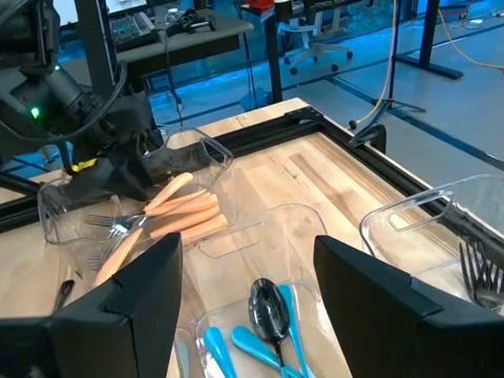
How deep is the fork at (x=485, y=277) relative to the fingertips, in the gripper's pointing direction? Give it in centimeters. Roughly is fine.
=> approx. 21 cm
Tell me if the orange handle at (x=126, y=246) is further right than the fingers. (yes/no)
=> no
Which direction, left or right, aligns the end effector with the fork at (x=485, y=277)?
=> right
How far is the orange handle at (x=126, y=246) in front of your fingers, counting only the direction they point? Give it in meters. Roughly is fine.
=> approx. 0.33 m
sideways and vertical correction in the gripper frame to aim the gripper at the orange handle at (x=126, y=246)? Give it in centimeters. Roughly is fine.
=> left 15 cm; down 19 cm
